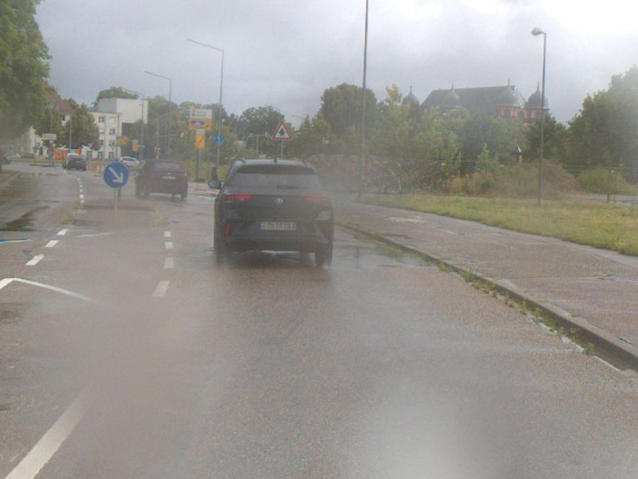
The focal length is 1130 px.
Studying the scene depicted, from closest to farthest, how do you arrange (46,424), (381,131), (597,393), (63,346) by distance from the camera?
(46,424), (597,393), (63,346), (381,131)

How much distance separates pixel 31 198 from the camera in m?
25.5

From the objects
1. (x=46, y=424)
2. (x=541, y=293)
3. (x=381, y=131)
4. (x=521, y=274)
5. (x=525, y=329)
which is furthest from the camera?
(x=381, y=131)

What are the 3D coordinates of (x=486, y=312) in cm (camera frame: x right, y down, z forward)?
(183, 75, 1238)

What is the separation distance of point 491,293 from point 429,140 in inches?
2167

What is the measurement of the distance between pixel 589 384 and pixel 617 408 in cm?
68

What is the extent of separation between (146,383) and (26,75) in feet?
159

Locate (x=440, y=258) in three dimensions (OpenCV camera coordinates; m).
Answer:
(2.04, 0.30, 18.89)

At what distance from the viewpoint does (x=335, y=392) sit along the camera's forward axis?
312 inches

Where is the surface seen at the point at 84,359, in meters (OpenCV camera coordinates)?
(-1.90, 0.93, 9.27)

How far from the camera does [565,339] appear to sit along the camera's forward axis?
34.9ft

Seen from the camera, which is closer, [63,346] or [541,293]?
[63,346]

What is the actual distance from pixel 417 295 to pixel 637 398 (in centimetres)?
621

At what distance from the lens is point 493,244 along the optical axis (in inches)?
879

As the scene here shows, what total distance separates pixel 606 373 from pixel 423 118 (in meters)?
61.3

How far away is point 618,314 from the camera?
1162 cm

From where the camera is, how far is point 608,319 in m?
11.1

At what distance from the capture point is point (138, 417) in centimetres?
700

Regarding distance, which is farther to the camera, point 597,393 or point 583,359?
point 583,359

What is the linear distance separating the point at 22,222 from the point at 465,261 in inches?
466

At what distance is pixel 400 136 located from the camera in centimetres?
6901

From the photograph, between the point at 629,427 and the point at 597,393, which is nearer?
the point at 629,427

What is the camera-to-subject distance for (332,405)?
7.45 meters
